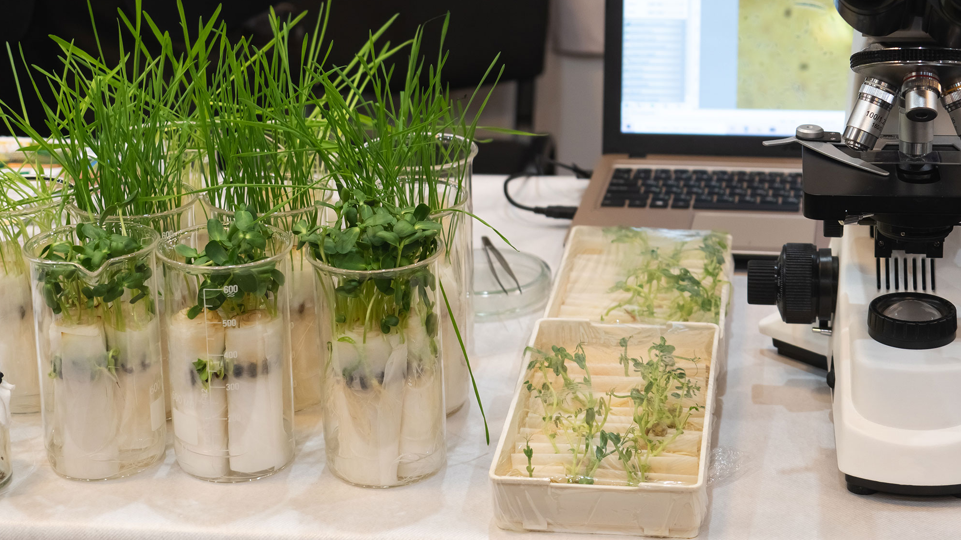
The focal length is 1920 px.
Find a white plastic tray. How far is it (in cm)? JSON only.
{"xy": [575, 250], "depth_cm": 147.2}
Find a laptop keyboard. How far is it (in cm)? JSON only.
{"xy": [704, 190], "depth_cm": 168.8}
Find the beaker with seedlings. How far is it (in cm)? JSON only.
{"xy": [230, 348], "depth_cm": 123.8}
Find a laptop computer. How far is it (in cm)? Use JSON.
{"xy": [730, 63], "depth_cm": 175.0}
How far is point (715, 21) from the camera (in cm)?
175.2
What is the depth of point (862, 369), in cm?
123.4
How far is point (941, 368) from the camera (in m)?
1.22
